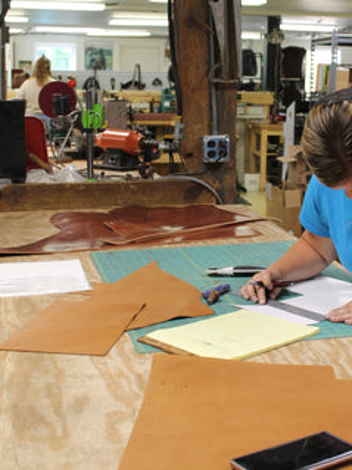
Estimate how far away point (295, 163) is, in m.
5.375
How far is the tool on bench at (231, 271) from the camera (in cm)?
186.9
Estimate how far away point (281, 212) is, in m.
5.055
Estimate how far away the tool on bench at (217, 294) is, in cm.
166.3
